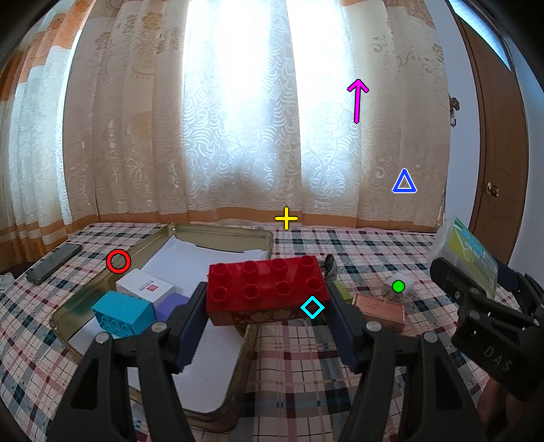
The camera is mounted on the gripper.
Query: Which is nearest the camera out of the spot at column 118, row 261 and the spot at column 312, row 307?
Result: The spot at column 312, row 307
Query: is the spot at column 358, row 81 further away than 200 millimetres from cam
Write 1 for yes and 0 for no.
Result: 1
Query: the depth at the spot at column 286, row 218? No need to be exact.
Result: 502 millimetres
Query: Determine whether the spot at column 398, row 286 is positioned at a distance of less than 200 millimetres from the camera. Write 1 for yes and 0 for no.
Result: 0
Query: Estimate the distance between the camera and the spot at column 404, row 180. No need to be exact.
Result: 446 millimetres
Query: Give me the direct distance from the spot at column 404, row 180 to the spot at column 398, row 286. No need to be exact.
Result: 343 millimetres
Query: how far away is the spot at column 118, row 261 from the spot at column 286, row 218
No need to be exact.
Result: 377 millimetres
